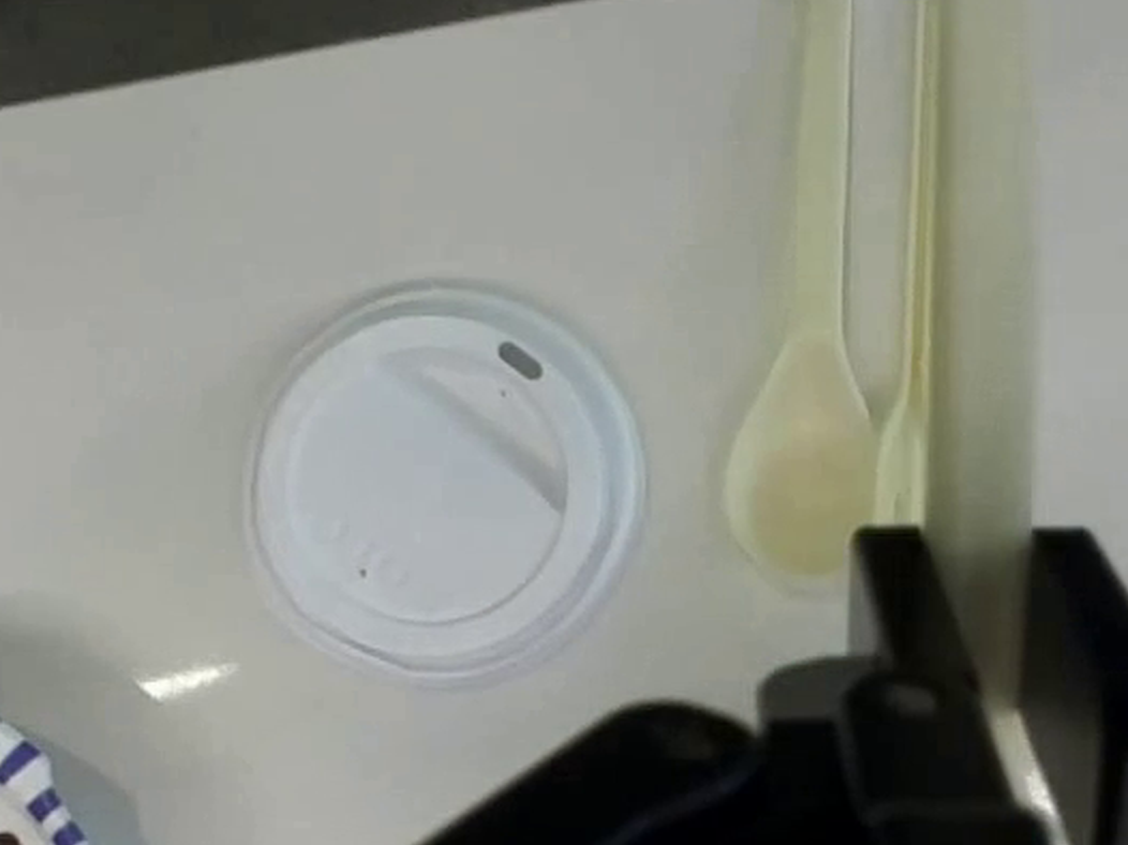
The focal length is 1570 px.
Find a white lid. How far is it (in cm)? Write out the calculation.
Pixel: (444, 468)
Edge pixels: (387, 669), (510, 299)
Size in the image = √((510 − 387)² + (669 − 299)²) = 390 px
Physical size ≈ 8.7 cm
Distance = focal length × physical size ÷ size in the image = 1570 × 8.7 ÷ 390 = 35.0 cm
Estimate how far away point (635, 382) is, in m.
0.363
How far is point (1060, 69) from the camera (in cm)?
36.1
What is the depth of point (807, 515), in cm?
35.6
